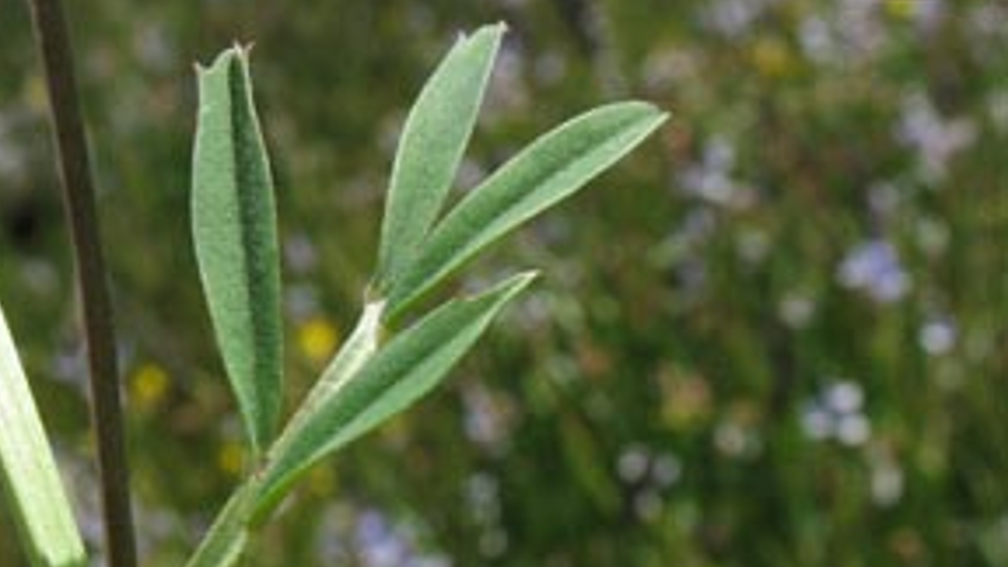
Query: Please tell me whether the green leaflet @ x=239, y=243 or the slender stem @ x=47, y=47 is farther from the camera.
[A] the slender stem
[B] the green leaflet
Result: B
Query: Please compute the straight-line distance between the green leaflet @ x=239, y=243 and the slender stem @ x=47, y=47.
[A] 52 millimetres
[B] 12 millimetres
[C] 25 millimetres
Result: C
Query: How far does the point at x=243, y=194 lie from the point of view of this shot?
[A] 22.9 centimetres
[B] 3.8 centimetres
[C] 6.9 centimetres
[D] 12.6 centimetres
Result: D
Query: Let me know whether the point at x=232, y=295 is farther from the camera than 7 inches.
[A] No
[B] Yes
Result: A
